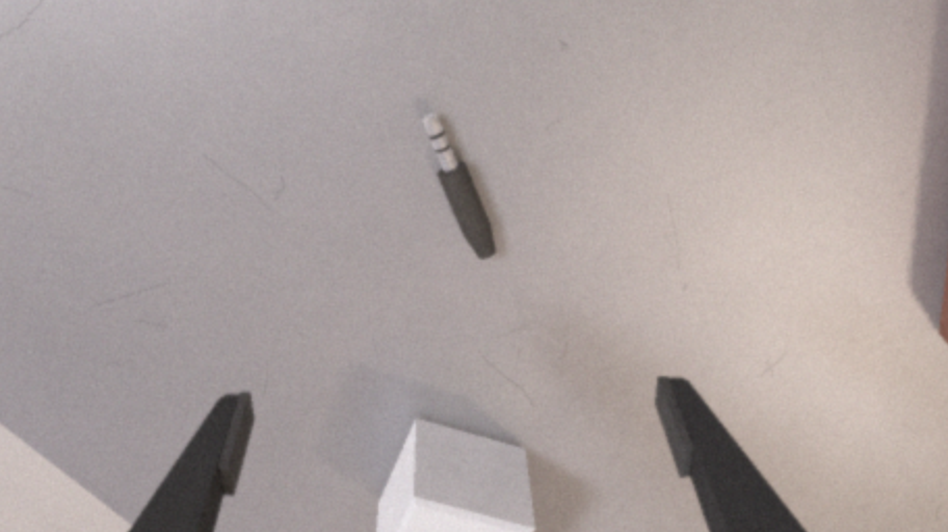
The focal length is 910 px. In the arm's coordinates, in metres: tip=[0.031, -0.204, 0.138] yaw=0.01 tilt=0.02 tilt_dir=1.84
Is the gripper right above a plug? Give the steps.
Plug: pixel (462, 194)
Going straight down, the gripper lands at: (449, 190)
Error right in the picture: about 0.003 m
Error up in the picture: about -0.001 m
Picture right, in the arm's axes = (cos(yaw), sin(yaw)) = (cos(0.01), sin(0.01)) = (1.000, 0.010)
Picture up, in the arm's axes = (-sin(yaw), cos(yaw)) = (-0.010, 1.000)
Move = error right * picture right + error up * picture up = 0.003 * (1.000, 0.010) + (-0.001) * (-0.010, 1.000) = (0.003, -0.001) m
Target = tip + move = (0.031, -0.204) + (0.003, -0.001) = (0.034, -0.205) m
Length of the move = sqrt(0.003^2 + (-0.001)^2) = 0.003 m
Lined up (within 0.02 m)? 0.003 < 0.02, so yes
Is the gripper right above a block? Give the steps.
Block: pixel (452, 518)
Going straight down, the gripper lands at: (449, 190)
Error right in the picture: about -0.002 m
Error up in the picture: about -0.076 m
Picture right, in the arm's axes = (cos(yaw), sin(yaw)) = (cos(0.01), sin(0.01)) = (1.000, 0.010)
Picture up, in the arm's axes = (-sin(yaw), cos(yaw)) = (-0.010, 1.000)
Move = error right * picture right + error up * picture up = -0.002 * (1.000, 0.010) + (-0.076) * (-0.010, 1.000) = (-0.001, -0.076) m
Target = tip + move = (0.031, -0.204) + (-0.001, -0.076) = (0.030, -0.280) m
Length of the move = sqrt((-0.001)^2 + (-0.076)^2) = 0.076 m
Lined up (within 0.02 m)? 0.076 >= 0.02, so no
